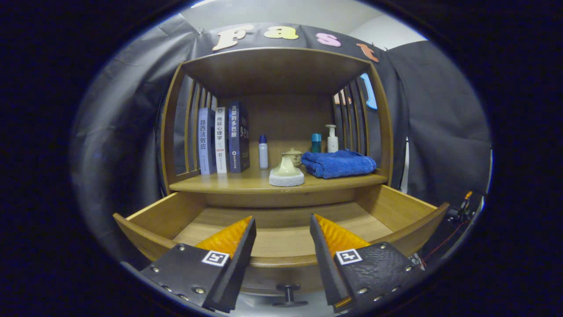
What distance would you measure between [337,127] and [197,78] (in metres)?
0.602

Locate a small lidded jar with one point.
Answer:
(294, 156)

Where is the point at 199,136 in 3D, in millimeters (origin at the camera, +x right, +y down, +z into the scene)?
(-281, -103, 403)

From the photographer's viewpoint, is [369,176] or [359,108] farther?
[359,108]

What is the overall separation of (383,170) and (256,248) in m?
0.365

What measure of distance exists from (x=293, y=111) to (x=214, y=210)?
21.49 inches

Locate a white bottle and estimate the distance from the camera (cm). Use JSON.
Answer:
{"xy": [263, 152], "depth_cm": 51.9}

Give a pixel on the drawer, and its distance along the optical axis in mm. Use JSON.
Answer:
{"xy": [281, 257], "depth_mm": 103}

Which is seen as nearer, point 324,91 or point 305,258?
point 305,258

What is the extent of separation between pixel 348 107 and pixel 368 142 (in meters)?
0.192

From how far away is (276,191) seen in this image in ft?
0.893

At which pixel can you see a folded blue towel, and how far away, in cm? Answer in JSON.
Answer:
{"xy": [338, 164], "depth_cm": 32.5}

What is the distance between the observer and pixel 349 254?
0.206 feet

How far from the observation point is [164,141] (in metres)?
0.234

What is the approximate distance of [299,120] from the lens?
0.612 meters

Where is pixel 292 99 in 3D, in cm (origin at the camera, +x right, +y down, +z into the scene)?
(3.2, -34.0, 59.6)

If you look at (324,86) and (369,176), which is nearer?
(369,176)

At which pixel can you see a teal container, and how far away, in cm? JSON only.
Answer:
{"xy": [316, 142], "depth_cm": 54.2}

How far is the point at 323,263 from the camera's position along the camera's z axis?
0.072 metres

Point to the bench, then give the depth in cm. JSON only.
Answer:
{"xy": [246, 184], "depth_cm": 30.7}

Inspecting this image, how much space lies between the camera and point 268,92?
1.834 ft

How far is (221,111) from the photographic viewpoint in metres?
0.423

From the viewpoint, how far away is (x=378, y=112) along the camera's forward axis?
29.8cm
